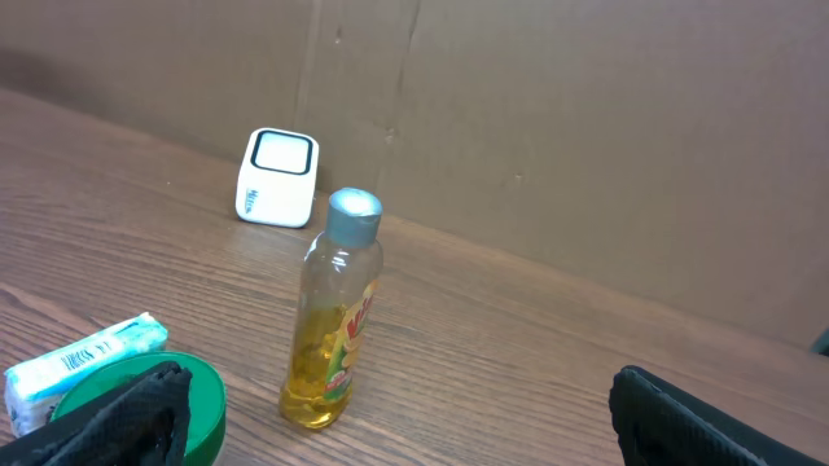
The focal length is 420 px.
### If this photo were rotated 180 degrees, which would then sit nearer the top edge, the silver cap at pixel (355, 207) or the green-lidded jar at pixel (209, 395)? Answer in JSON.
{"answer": "the green-lidded jar"}

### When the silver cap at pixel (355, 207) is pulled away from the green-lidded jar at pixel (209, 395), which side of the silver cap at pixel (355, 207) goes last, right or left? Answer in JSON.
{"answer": "left"}

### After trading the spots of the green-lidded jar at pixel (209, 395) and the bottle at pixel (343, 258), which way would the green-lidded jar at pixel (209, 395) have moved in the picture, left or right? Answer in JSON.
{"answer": "right"}

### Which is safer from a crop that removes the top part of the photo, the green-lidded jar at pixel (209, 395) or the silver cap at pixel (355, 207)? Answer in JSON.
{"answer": "the green-lidded jar"}

